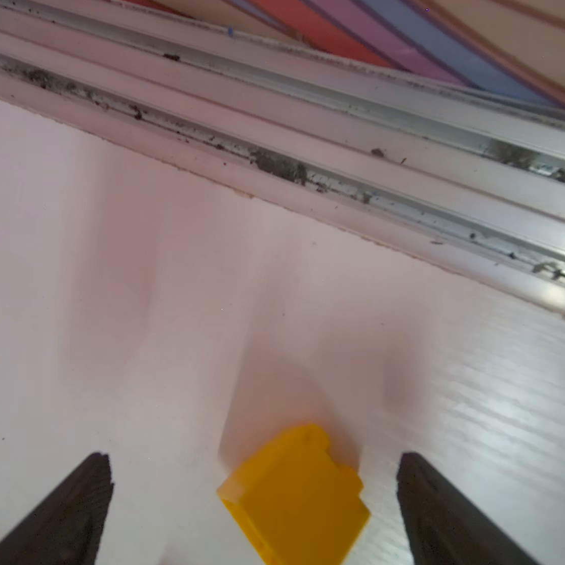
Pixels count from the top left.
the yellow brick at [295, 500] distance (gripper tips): 1.8 cm
